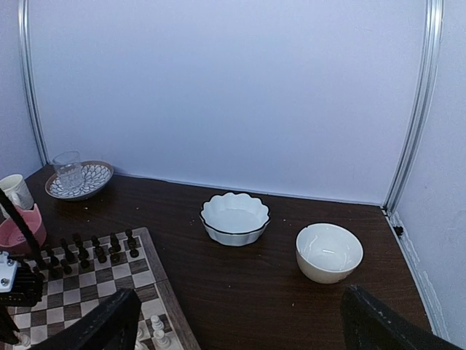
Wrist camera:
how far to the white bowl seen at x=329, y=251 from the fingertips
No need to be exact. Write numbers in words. Fifteen inches
